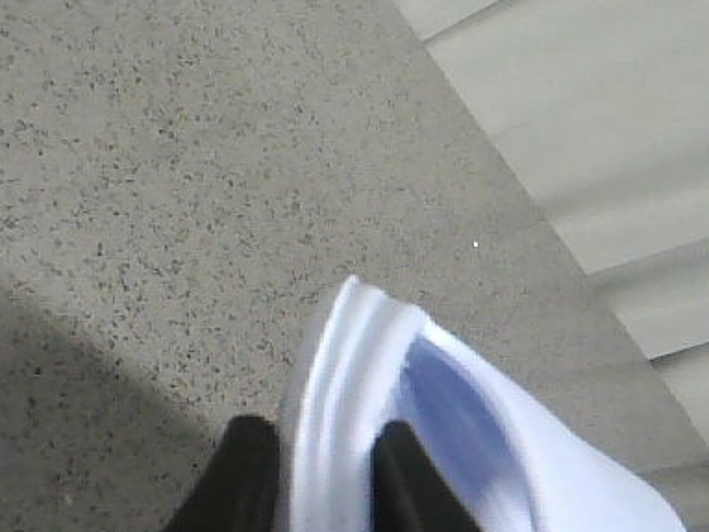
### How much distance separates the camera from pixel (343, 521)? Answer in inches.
3.9 in.

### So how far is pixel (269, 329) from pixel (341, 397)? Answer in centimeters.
Around 25.3 cm, point to point.

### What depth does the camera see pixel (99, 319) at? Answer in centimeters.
Estimated at 28.8 cm.

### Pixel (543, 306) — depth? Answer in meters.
Pixel (543, 306) sits about 0.629 m away.

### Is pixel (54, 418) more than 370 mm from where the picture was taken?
no

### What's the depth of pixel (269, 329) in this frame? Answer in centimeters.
About 36.1 cm.

